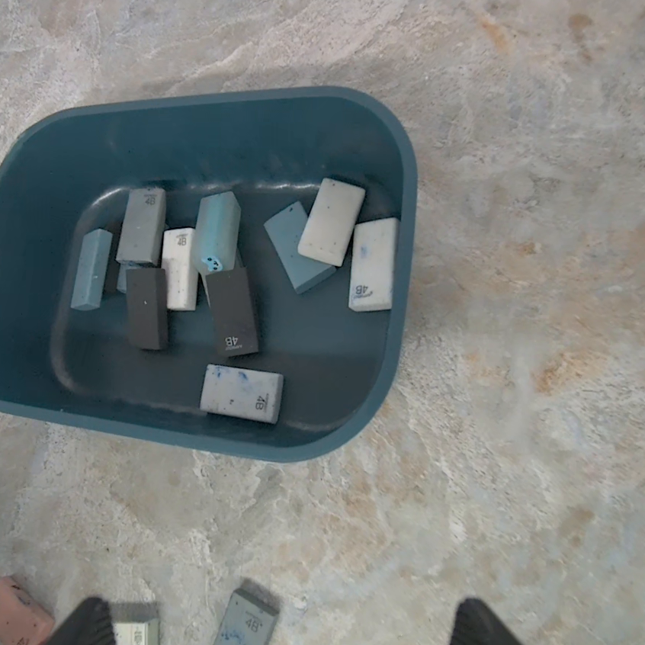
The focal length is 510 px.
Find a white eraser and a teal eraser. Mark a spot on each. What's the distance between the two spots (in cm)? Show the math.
White eraser: at (336, 203), depth ≈ 28.0 cm
Teal eraser: at (219, 213), depth ≈ 28.9 cm
Difference in the image plane ≈ 6.5 cm
Depth difference = 28.9 - 28.0 = 0.9 cm
Total distance = √(difference in the image plane² + depth difference²) = √(6.5² + 0.9²) = 6.6 cm
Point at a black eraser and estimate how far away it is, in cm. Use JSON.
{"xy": [143, 280], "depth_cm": 29.9}
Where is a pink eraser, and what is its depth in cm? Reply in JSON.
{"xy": [16, 616], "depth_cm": 29.8}
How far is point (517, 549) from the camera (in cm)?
23.4
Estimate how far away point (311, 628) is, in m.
0.26
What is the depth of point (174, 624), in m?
0.28
